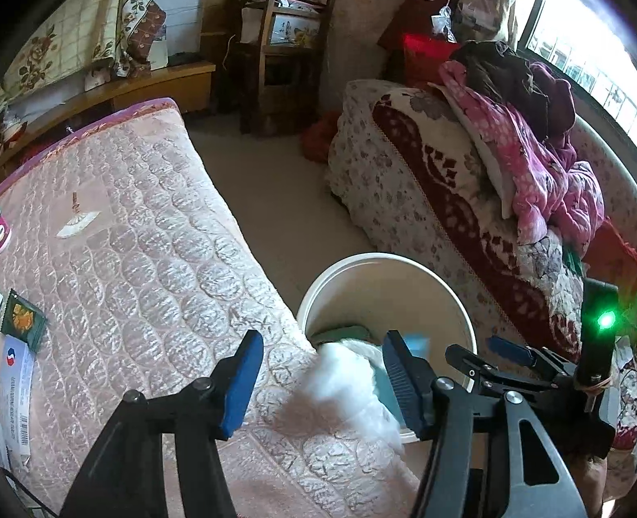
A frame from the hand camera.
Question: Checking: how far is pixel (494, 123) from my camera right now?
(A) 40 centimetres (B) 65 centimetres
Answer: (A) 40 centimetres

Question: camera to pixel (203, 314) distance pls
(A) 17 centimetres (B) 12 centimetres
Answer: (A) 17 centimetres

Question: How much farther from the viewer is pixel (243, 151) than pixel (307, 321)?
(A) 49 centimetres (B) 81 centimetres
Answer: (B) 81 centimetres

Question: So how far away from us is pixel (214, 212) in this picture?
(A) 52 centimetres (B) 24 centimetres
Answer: (B) 24 centimetres

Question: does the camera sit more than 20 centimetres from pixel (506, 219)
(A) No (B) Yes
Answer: (B) Yes

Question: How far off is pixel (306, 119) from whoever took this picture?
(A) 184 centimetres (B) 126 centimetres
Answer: (B) 126 centimetres

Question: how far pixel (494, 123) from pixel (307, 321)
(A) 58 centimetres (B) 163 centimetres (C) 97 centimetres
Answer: (A) 58 centimetres

